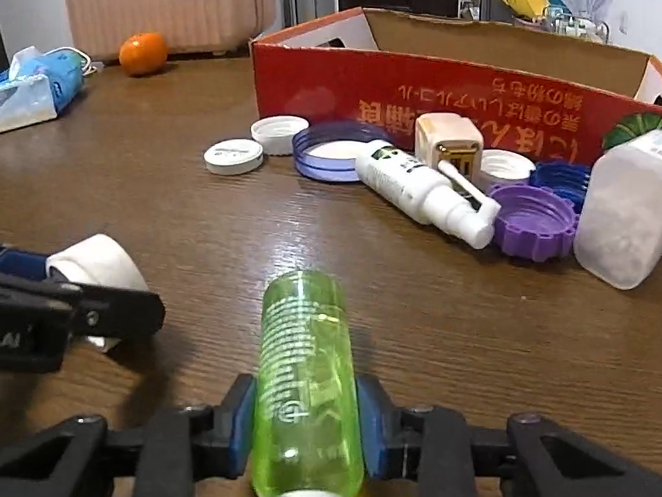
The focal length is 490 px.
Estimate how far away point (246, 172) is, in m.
0.321
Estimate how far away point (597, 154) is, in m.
0.265
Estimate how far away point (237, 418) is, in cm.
10.3
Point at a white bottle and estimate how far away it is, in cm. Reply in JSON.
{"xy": [398, 176], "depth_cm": 25.3}
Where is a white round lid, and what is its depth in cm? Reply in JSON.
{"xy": [232, 155], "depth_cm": 32.3}
